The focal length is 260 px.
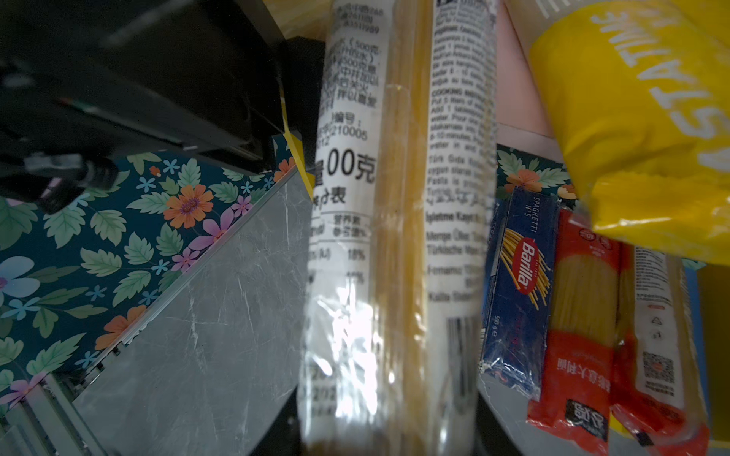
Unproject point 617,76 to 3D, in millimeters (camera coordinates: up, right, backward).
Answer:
(57, 99, -107)

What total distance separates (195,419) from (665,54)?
64.5 cm

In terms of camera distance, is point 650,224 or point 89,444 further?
point 89,444

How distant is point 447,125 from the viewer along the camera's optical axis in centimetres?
7.1

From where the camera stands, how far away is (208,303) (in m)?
0.525

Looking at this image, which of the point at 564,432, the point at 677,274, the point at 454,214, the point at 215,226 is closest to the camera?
the point at 454,214

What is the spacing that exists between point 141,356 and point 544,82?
708 mm

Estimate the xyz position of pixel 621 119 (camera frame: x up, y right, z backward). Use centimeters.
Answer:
(3.6, 9.1, -9.8)

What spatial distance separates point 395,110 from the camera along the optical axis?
0.249 feet

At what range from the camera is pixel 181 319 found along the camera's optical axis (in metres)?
0.510

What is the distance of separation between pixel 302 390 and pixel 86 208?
2.016ft

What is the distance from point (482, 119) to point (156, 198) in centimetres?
66.0

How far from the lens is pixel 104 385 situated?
45.3 cm

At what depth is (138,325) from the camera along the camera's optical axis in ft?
1.774

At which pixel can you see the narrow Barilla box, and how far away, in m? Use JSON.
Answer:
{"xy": [517, 284], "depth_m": 0.317}

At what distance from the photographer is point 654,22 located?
12.3 cm

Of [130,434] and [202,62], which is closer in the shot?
[202,62]

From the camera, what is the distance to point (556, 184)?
1.687 feet
